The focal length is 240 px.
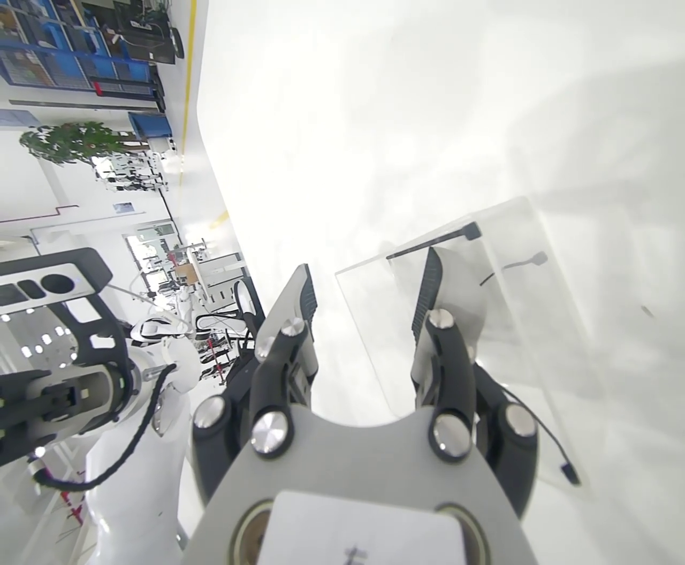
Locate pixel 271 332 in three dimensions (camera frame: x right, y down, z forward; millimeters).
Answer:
(-36, 27, 93)

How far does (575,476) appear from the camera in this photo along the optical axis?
109mm

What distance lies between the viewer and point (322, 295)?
255 mm

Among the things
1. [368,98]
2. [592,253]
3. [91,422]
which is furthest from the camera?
[91,422]

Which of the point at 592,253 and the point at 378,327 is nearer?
the point at 592,253

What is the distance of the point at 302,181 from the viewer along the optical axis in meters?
0.217

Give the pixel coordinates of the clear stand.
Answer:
(535, 342)

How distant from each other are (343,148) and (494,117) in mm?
98

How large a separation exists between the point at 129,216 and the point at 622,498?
6445 millimetres

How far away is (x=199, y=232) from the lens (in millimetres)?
4542

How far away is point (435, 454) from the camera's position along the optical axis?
0.053 meters

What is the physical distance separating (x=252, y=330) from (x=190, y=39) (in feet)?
9.171

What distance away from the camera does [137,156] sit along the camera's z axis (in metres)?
4.350

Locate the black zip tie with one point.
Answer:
(428, 244)

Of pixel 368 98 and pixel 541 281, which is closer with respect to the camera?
pixel 541 281

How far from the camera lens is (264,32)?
193mm

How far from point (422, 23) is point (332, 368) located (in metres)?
0.314

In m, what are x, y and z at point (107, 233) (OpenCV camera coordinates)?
(-4.669, -0.565, 4.358)

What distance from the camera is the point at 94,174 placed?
13.727 ft
